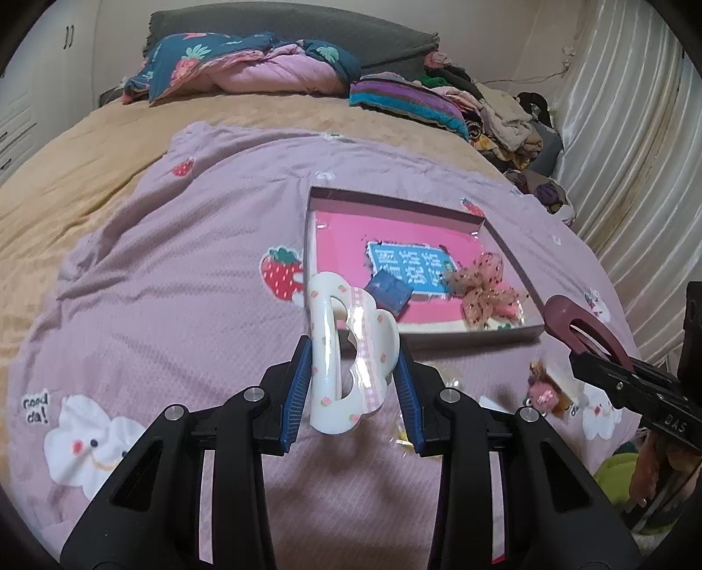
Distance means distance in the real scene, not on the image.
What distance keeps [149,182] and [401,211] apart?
39.1 centimetres

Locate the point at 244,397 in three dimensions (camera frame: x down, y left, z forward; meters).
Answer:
(0.037, 0.033, 0.075)

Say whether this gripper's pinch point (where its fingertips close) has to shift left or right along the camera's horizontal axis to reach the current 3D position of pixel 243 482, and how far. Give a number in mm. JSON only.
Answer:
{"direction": "left", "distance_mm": 23}

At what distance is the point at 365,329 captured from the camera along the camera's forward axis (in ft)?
0.380

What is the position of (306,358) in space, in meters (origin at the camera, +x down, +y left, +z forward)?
(0.031, 0.017, 0.102)

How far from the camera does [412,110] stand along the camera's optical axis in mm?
1008

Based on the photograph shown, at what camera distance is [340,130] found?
682 mm

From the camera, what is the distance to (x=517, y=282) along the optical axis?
0.346 metres

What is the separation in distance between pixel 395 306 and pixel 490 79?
2437mm

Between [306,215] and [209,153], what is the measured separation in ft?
0.845

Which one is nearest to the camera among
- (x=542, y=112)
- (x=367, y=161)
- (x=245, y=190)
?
(x=245, y=190)

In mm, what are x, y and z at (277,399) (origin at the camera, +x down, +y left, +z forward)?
(38, 23, 77)

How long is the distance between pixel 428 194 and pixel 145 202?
478mm

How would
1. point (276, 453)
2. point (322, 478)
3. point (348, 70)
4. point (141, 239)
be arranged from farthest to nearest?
point (348, 70), point (141, 239), point (322, 478), point (276, 453)

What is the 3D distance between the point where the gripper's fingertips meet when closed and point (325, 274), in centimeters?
3.9

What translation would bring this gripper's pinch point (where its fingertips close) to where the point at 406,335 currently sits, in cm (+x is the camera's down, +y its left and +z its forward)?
(1.2, -4.8, 9.0)

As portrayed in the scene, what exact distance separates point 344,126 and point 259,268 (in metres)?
0.640

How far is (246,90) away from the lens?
883 mm

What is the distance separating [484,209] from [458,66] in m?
1.909

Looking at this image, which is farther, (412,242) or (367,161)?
(367,161)

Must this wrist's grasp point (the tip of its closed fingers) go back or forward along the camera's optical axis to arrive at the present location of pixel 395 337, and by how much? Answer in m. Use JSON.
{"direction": "back", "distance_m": 0.020}

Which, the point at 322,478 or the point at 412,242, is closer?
the point at 322,478

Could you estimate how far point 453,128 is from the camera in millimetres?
1090

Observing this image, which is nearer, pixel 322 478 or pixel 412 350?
pixel 322 478

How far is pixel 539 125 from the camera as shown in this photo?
1432 mm

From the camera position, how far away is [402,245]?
1.180 feet

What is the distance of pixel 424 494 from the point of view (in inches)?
6.13
